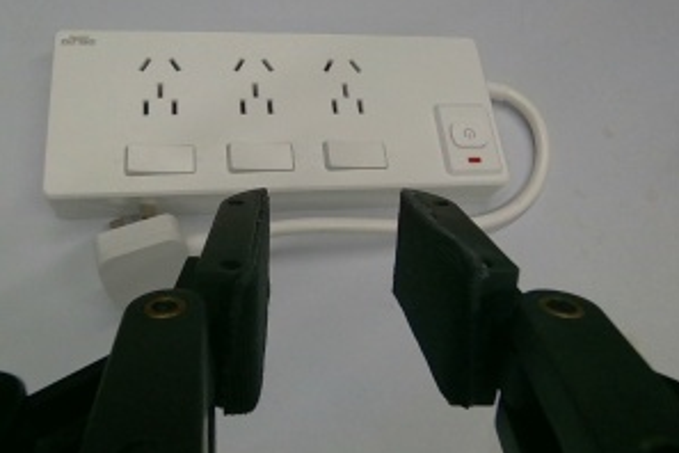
[request] camera to the power strip distance pls
(Unit: mm)
[reply] 236 mm
[request] is the power strip thinner than 50 mm across
[reply] no
[request] What's your best estimate of how long the power strip is in mm?
[reply] 207 mm
[request] What's the distance from my viewpoint to the white plug at (142, 248) in mm?
[reply] 192 mm
